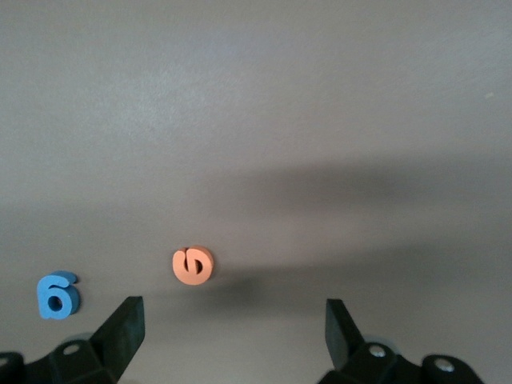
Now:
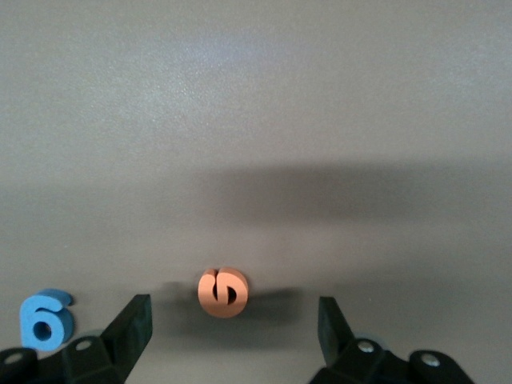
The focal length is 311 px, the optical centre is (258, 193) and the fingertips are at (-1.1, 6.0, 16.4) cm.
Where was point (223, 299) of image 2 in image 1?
[192, 270]
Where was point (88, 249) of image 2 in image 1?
[86, 237]
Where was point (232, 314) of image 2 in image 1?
[201, 281]
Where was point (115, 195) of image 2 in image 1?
[104, 194]
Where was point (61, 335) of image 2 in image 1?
[69, 306]
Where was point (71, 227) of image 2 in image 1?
[72, 221]
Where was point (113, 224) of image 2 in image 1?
[104, 216]
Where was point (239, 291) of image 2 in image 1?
[205, 263]
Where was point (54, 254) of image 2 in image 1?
[61, 243]
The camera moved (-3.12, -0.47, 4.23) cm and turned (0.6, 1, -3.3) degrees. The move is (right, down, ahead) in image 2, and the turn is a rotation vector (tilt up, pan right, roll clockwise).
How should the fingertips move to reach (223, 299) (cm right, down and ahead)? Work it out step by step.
Same point in image 1: (192, 270)
Lens distortion: small
With the camera's turn undone = (192, 270) rotated by (-0.6, -1, 3.3) degrees = (182, 270)
Shift in x = 182 - 223 = -41 px
Pixels from centre = 182 - 258 = -76 px
Depth = (focal length * move right - pixels from centre * move ahead) / shift = (311 * (-3.12) - (-76) * 4.23) / (-41) = (-970.32 - (-321.48)) / (-41) = -648.84 / (-41) = 15.8 cm
Right of the camera = (x - centre x) * depth / focal length = (223 - 258) * 15.8 / 311 = -1.8 cm
Down from the camera = (y - centre y) * depth / focal length = (299 - 193) * 15.8 / 311 = 5.4 cm
Offset = (right, down, depth) - fingertips = (-1.8, 5.4, 15.8) - (-1.1, 6.0, 16.4) = (-0.7, -0.6, -0.6) cm
Is that point where the fingertips would close? yes
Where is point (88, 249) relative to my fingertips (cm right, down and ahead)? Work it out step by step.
Same point in image 1: (86, 237)
Lens distortion: small
With the camera's turn undone = (86, 237) rotated by (-0.6, -1, 3.3) degrees = (76, 231)
Shift in y = 231 - 249 = -18 px
Pixels from centre = 231 - 193 = 38 px
Depth = (focal length * move down - pixels from centre * move ahead) / shift = (311 * (-0.47) - 38 * 4.23) / (-18) = (-146.17 - 160.74) / (-18) = -306.91 / (-18) = 17.1 cm
Right of the camera = (x - centre x) * depth / focal length = (88 - 258) * 17.1 / 311 = -9.3 cm
Down from the camera = (y - centre y) * depth / focal length = (249 - 193) * 17.1 / 311 = 3.1 cm
Offset = (right, down, depth) - fingertips = (-9.3, 3.1, 17.1) - (-1.1, 6.0, 16.4) = (-8.2, -2.9, 0.7) cm
Is that point where the fingertips would close? no
